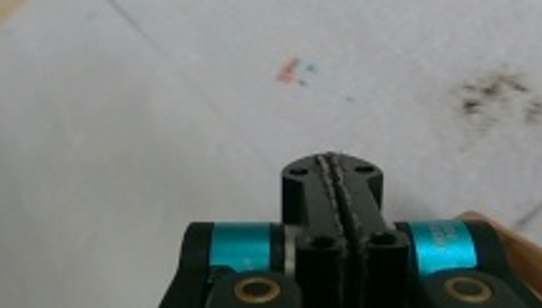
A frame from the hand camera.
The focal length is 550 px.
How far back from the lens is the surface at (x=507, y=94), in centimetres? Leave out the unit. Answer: 12.1
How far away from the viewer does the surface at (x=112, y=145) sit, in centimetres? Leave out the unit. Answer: 16.2
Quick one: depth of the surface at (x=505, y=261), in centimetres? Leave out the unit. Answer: 7.7
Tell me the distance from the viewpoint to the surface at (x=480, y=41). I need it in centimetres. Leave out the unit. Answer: 13.2
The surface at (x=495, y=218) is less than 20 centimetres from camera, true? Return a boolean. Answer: true
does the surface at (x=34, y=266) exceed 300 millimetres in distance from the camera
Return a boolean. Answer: false
